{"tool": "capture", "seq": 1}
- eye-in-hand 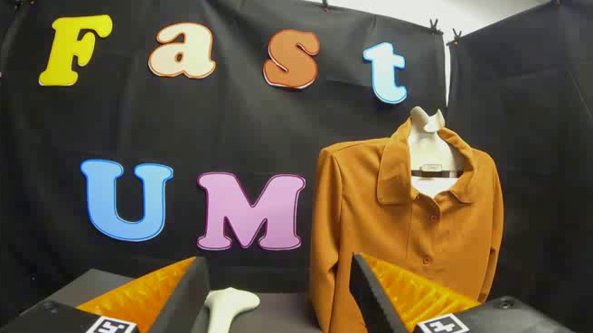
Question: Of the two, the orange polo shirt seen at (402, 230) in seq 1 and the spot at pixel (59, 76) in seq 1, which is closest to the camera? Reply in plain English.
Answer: the orange polo shirt seen at (402, 230) in seq 1

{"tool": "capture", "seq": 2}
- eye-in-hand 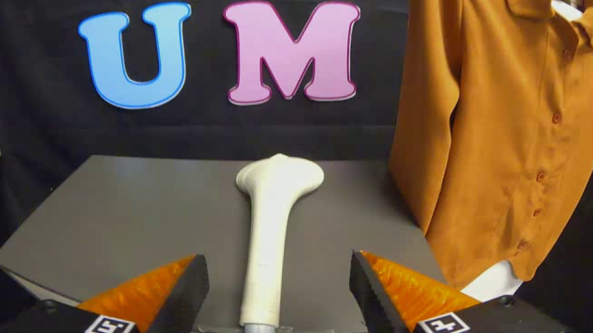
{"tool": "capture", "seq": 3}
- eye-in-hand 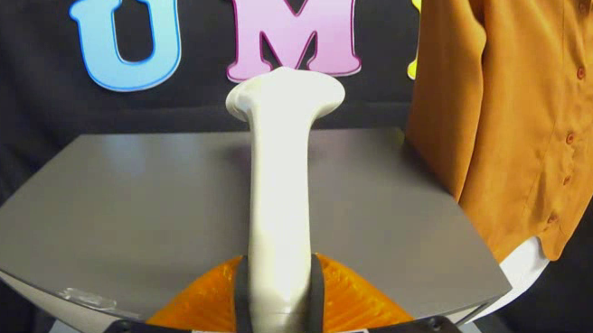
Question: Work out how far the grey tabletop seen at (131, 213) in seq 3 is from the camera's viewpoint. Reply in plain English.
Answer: About 25.6 cm from the camera.

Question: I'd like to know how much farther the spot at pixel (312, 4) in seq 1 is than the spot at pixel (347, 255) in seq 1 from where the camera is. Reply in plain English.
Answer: The spot at pixel (312, 4) in seq 1 is 54.1 cm farther back.

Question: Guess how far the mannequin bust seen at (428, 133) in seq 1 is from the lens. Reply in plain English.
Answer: Estimated at 53.6 cm.

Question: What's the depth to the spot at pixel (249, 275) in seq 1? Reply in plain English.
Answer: It's roughly 96.7 cm from the lens.

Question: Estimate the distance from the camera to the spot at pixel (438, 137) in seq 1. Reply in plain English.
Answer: I'd estimate 54.3 cm.

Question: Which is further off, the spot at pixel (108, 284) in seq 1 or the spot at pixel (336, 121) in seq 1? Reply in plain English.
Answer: It's the spot at pixel (336, 121) in seq 1.

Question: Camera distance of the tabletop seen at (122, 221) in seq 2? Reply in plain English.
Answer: About 33.8 cm.

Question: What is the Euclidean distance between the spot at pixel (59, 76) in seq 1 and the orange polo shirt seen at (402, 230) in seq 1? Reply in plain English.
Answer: approx 108.6 cm

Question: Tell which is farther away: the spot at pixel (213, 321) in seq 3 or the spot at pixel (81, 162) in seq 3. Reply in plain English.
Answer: The more distant is the spot at pixel (81, 162) in seq 3.

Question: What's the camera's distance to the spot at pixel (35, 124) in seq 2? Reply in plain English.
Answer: Looks like 63.1 cm.

